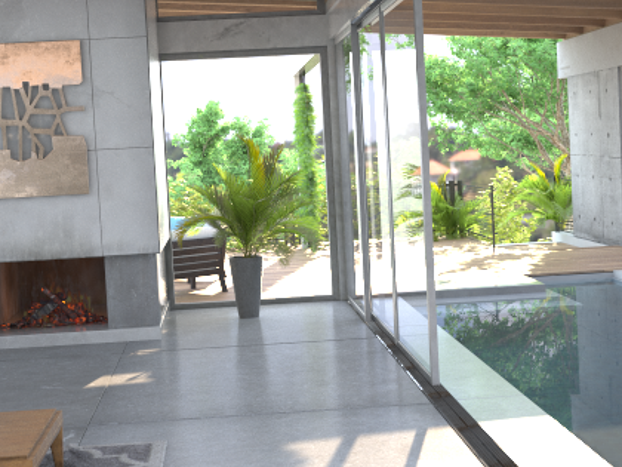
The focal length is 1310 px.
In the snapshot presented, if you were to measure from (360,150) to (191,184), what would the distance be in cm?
248

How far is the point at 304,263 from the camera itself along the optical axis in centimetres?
1391

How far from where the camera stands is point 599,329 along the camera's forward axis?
11327mm

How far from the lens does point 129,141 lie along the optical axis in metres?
11.6

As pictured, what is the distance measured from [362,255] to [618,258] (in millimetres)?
5551

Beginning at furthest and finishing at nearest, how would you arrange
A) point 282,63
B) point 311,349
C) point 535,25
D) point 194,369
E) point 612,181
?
point 535,25 > point 612,181 > point 282,63 > point 311,349 > point 194,369

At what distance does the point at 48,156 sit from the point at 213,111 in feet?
8.74

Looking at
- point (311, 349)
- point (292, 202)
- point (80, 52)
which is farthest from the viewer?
point (292, 202)

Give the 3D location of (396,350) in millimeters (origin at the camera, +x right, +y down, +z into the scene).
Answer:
(670, 921, 10352)

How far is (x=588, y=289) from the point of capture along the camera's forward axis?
14191 millimetres

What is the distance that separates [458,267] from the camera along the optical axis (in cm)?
1642

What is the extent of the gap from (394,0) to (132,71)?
9.57ft

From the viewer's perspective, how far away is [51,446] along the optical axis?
6.87 m

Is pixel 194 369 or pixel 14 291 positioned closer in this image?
pixel 194 369

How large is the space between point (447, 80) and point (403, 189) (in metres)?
13.4

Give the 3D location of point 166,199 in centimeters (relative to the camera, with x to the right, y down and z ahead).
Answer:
(-149, -35, 1355)

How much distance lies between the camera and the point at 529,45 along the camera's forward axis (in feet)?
75.5

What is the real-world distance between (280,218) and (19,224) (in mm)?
2536

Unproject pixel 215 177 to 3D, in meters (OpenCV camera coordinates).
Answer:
(-1.00, -0.59, 13.79)

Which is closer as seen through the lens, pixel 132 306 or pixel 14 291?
pixel 132 306

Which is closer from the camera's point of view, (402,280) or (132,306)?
(402,280)

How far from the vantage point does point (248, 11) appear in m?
13.7

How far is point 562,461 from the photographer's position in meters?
6.65
